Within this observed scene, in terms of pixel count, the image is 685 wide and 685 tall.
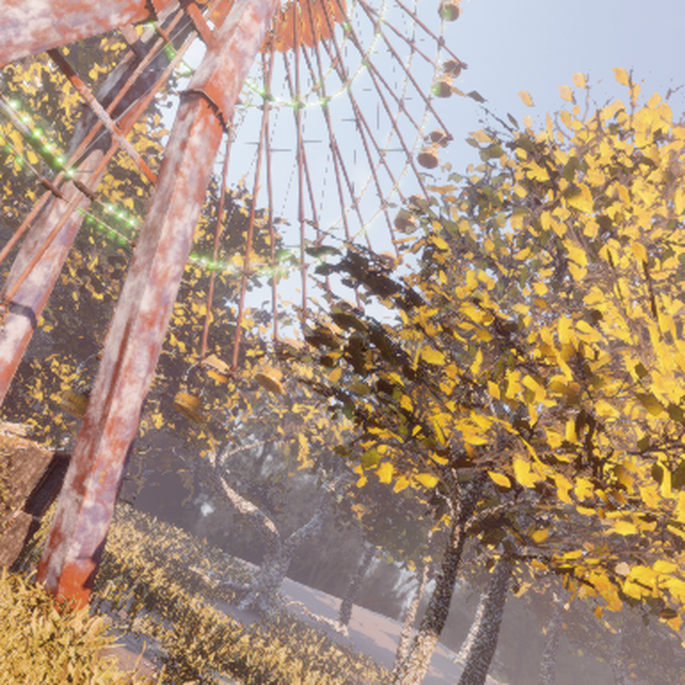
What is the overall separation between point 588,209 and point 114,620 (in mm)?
20054

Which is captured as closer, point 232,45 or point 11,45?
point 11,45

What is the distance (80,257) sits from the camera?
47.6 meters

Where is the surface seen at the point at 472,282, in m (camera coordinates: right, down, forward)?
(2.68, -1.34, 12.13)

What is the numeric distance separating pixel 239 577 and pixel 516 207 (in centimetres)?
7728

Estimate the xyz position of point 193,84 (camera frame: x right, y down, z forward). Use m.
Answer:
(-5.18, -8.94, 18.37)

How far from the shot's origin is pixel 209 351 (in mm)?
45625

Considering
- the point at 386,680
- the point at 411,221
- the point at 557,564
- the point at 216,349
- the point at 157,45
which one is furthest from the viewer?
the point at 386,680

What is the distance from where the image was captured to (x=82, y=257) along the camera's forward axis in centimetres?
4854

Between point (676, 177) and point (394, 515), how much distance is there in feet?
124

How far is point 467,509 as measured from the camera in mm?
15591

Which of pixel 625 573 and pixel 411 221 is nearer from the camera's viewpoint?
pixel 625 573

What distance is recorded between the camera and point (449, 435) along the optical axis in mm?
12796

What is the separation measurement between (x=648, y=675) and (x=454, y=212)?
57529mm

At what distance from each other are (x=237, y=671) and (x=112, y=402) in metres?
14.2

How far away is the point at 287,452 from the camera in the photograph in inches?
2751

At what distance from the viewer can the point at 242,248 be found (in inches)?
1967

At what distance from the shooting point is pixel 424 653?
47.1 ft

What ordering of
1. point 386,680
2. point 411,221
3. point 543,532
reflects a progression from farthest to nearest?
point 386,680 → point 411,221 → point 543,532

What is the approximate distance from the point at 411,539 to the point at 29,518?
37.8m

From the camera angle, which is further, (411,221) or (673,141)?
(411,221)

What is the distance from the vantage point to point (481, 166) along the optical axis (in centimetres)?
1859

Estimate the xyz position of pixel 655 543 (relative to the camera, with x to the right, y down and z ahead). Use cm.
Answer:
(833, 524, 1685)
